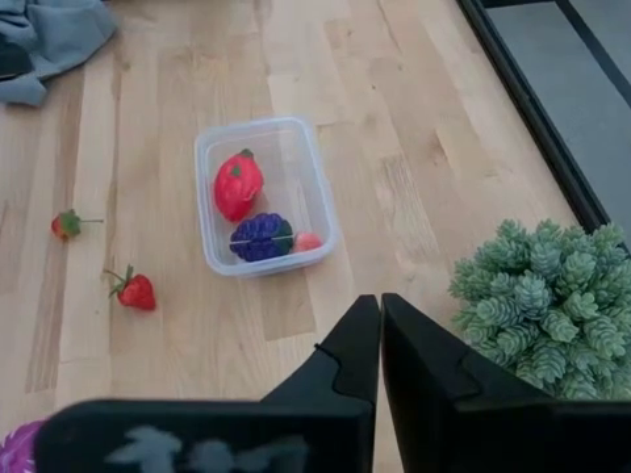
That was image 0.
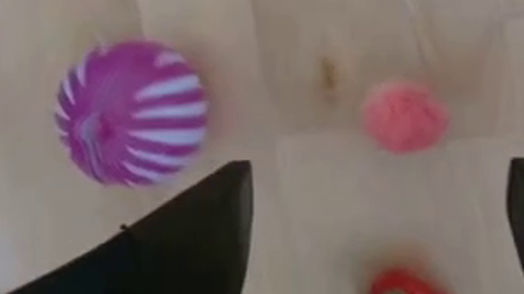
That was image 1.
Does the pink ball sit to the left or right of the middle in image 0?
left
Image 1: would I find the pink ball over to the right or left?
right
